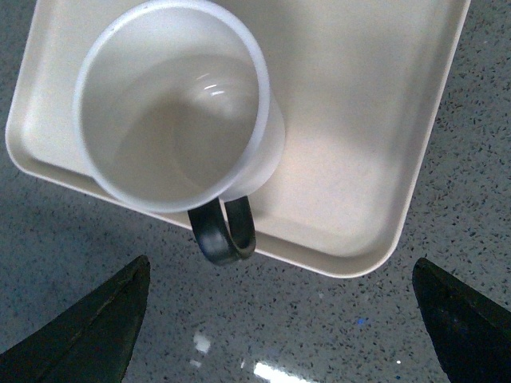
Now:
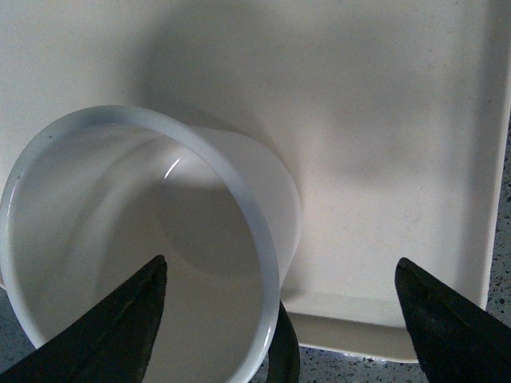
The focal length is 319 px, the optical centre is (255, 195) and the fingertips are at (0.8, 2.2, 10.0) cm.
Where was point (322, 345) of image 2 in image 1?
[273, 253]
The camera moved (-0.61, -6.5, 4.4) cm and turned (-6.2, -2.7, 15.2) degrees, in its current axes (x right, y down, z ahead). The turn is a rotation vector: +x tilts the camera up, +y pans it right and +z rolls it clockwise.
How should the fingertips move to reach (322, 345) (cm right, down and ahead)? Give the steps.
In image 1: (273, 253)
Lens distortion: small
Without the rotation = (273, 253) rotated by (6.2, 2.7, -15.2) degrees = (298, 210)
Parallax in y = 210 - 345 = -135 px
Pixels from centre = 210 - 195 = 15 px
Depth = (focal length × move down - pixels from centre × move ahead) / parallax = (319 × (-6.5) - 15 × 4.4) / (-135) = (-2073.5 - 66) / (-135) = -2139.5 / (-135) = 15.8 cm
Right of the camera = (x - centre x) × depth / focal length = (322 - 255) × 15.8 / 319 = 3.3 cm
Down from the camera = (y - centre y) × depth / focal length = (345 - 195) × 15.8 / 319 = 7.4 cm
From the fingertips = (right, down, depth) - fingertips = (3.3, 7.4, 15.8) - (0.8, 2.2, 10.0) = (2.5, 5.2, 5.8) cm
Would closing now pinch that exact spot? no
